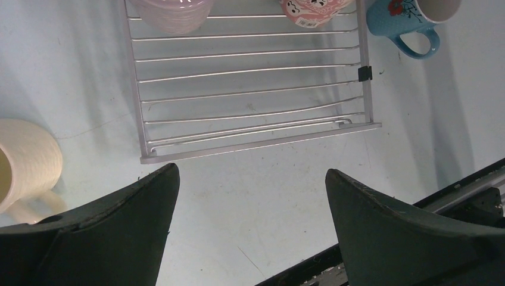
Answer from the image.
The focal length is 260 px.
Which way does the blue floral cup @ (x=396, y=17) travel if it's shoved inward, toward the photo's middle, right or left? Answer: left
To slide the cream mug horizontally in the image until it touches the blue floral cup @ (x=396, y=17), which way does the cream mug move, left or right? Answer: right
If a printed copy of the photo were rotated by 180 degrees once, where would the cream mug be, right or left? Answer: right
